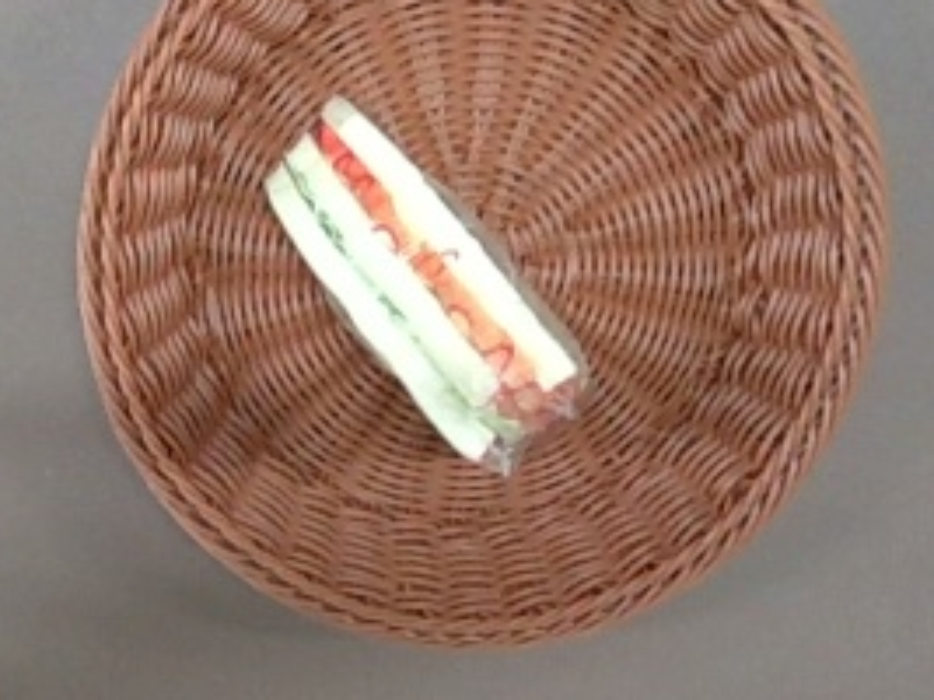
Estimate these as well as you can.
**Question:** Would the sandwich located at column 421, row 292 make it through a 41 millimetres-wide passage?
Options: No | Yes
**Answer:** No

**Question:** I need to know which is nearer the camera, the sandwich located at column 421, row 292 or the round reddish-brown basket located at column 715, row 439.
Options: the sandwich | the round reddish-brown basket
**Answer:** the sandwich

